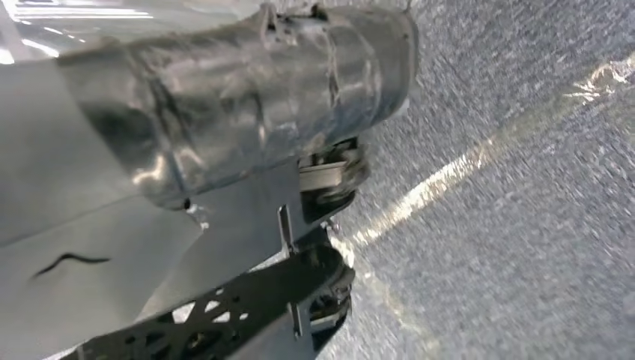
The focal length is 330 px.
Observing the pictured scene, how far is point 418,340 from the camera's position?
36.8 cm

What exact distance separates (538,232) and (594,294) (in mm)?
81

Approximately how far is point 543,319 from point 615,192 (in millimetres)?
141

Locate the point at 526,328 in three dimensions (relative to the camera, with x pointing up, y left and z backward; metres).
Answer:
(-0.150, -0.215, -0.331)

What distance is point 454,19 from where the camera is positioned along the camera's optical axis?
26.9 cm

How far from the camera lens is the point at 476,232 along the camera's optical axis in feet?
1.038

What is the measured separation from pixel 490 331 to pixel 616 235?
15.0 cm

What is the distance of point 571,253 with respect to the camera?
298 mm

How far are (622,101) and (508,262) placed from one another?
0.165 meters

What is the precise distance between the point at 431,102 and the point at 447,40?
0.052 meters

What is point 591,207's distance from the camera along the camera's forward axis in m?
0.283

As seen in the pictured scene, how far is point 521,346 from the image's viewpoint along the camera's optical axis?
1.110 feet

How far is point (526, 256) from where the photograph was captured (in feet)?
1.018

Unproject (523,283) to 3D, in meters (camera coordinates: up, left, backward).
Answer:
(-0.101, -0.205, -0.319)

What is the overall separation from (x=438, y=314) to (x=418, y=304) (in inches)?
0.93

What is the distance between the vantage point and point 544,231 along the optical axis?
0.299 metres

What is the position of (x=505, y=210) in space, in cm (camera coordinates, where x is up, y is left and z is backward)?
(-2.6, -17.7, -30.3)

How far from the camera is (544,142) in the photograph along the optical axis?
27.8cm
